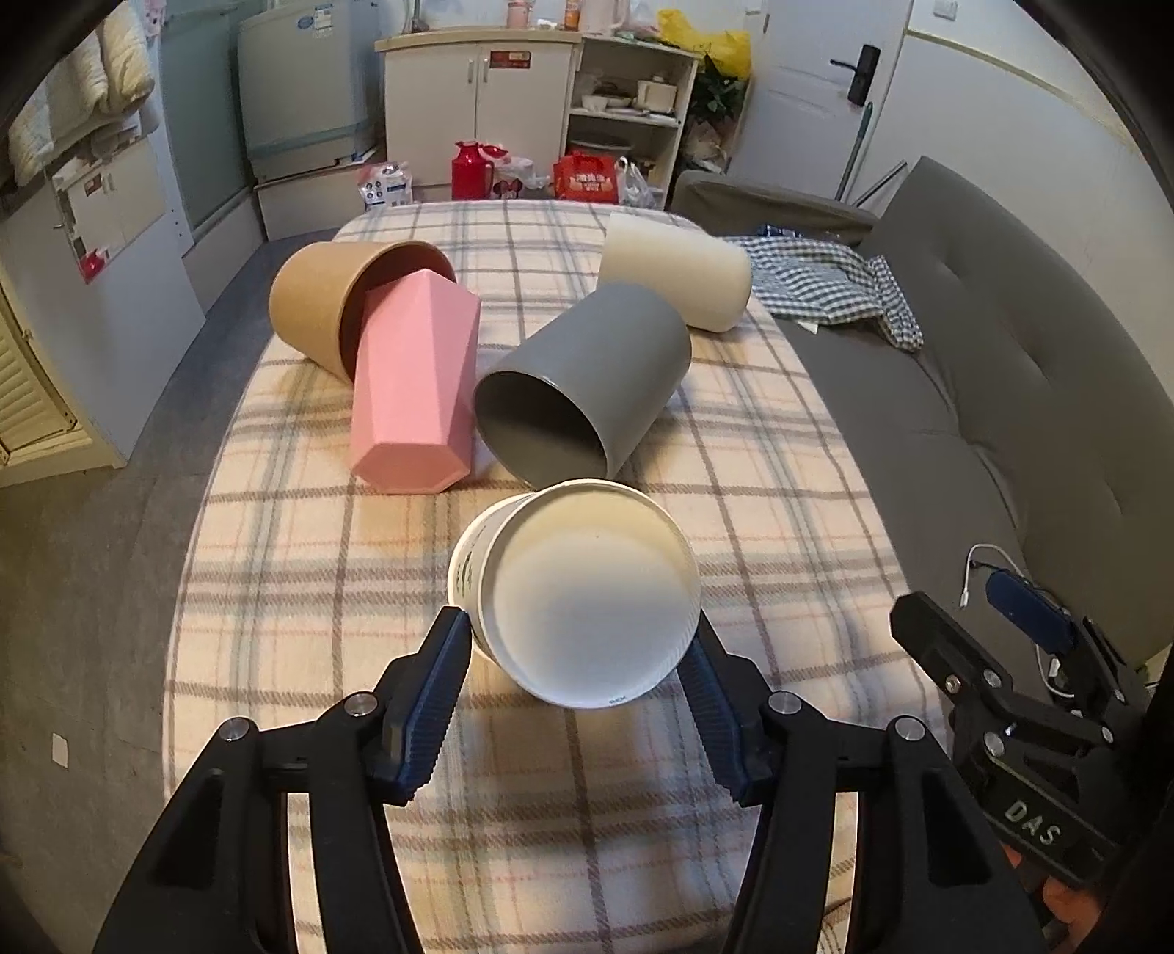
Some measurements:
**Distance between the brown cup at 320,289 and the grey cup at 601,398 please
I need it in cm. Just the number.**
15.0

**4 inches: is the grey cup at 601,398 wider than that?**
Nope.

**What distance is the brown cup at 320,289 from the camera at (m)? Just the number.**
0.180

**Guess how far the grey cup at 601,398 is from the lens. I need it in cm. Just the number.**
16.7

